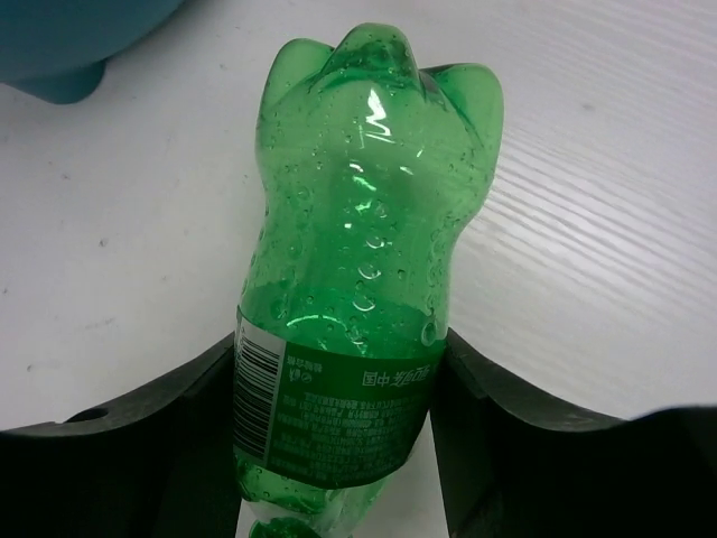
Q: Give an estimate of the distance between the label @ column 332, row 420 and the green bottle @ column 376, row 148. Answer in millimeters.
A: I get 59 mm.
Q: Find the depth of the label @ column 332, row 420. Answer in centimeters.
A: Estimated at 9.3 cm.
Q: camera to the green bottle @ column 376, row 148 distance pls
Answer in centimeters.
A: It's about 9.6 cm away.
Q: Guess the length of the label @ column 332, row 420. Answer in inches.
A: It's 1.8 in long.
